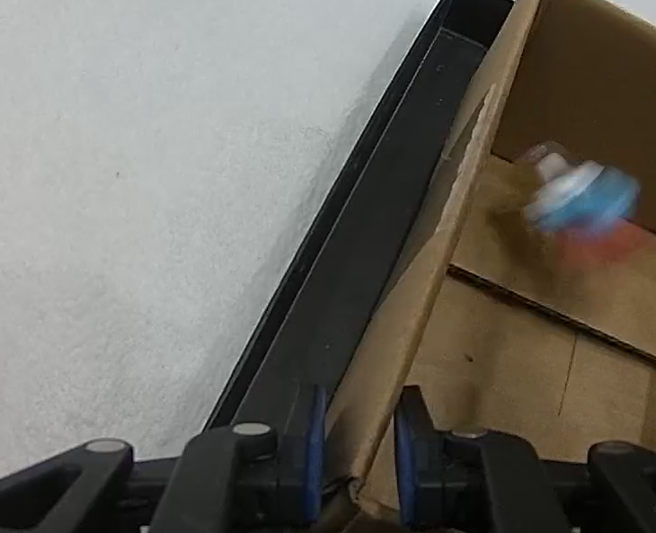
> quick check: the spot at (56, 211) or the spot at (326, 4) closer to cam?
the spot at (56, 211)
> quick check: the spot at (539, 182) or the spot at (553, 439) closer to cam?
the spot at (553, 439)
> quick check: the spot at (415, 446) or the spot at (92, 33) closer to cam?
the spot at (415, 446)
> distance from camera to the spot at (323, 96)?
290 mm
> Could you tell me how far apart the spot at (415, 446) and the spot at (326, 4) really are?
269 mm
